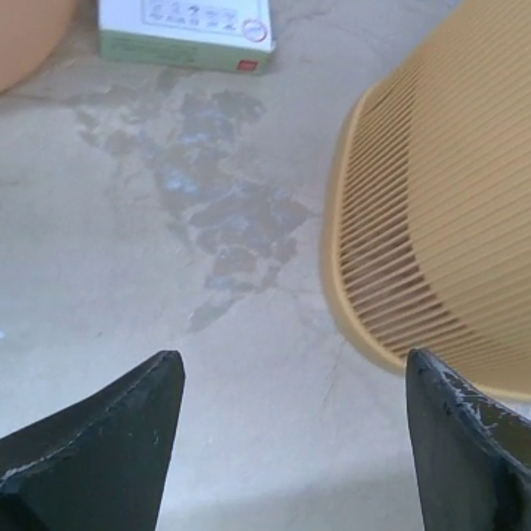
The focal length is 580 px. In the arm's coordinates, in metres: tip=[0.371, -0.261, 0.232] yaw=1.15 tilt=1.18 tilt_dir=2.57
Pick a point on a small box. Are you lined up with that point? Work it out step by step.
Small box: at (167, 15)
Going straight down, the gripper lands at: (182, 415)
Error right in the image ≈ -0.033 m
Error up in the image ≈ 0.245 m
Image right, in the arm's axes = (cos(yaw), sin(yaw)) = (cos(1.15), sin(1.15)) = (0.408, 0.913)
Image up, in the arm's axes = (-sin(yaw), cos(yaw)) = (-0.913, 0.408)
Move = error right · image right + error up · image up = -0.033 · (0.408, 0.913) + 0.245 · (-0.913, 0.408) = (-0.237, 0.070) m
New position = tip + move = (0.371, -0.261) + (-0.237, 0.070) = (0.134, -0.191) m
Length of the move = √((-0.237)² + 0.070²) = 0.247 m
Lined up (within 0.02 m)? 0.247 ≥ 0.02, so no
